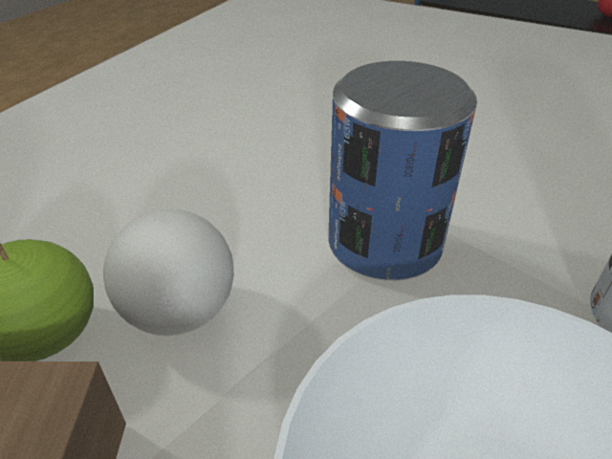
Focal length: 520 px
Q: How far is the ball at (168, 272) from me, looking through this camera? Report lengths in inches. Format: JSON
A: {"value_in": 10}
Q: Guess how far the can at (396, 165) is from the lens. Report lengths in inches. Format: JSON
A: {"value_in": 10}
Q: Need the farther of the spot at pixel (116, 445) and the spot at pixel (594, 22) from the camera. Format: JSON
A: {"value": "spot at pixel (594, 22)"}
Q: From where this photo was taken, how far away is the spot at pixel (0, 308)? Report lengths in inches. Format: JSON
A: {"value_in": 9}
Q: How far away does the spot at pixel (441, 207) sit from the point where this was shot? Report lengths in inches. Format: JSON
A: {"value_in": 11}
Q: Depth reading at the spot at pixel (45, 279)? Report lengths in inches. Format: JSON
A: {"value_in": 10}
